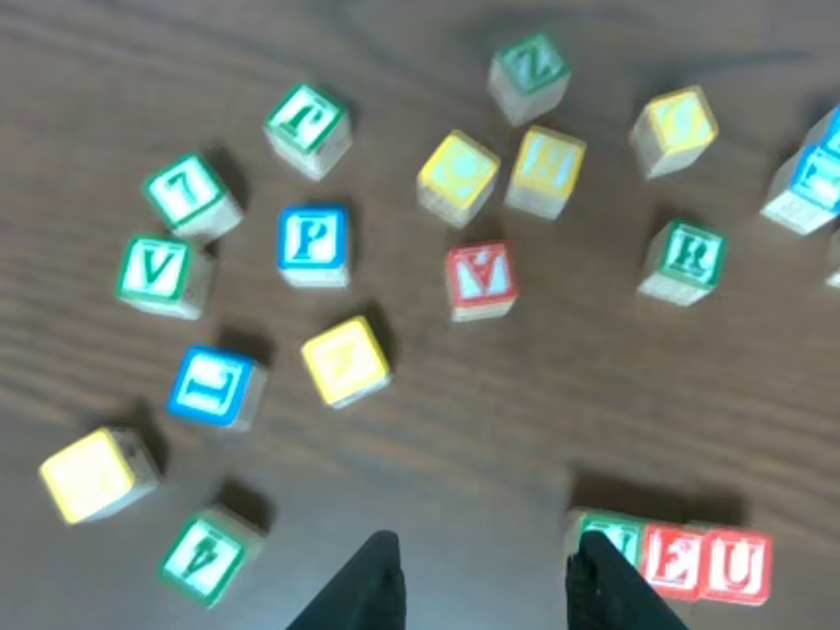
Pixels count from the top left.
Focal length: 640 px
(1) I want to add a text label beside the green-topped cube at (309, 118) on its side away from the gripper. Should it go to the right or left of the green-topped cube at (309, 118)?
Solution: left
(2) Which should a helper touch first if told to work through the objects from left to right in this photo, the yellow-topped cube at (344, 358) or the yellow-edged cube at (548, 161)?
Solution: the yellow-topped cube
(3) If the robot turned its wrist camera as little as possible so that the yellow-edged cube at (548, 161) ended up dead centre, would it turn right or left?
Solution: right
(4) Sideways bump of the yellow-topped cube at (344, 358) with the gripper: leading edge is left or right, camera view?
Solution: left
